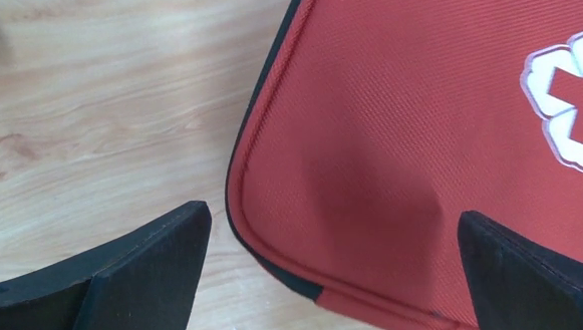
**What is the depth value of the spot at <542, 179>?
[1] 0.038 m
[2] 0.339 m
[3] 0.079 m
[4] 0.163 m**
4

**The spot at <301, 206> or the spot at <1, 36>, farther from camera?
[1] the spot at <1, 36>
[2] the spot at <301, 206>**
1

**Is the spot at <142, 41> in excess of 0.1 m from the lens?
[1] Yes
[2] No**
1

**Please report the distance between the lens and the spot at <480, 6>.
[1] 0.242 m
[2] 0.111 m
[3] 0.164 m
[4] 0.356 m**
3

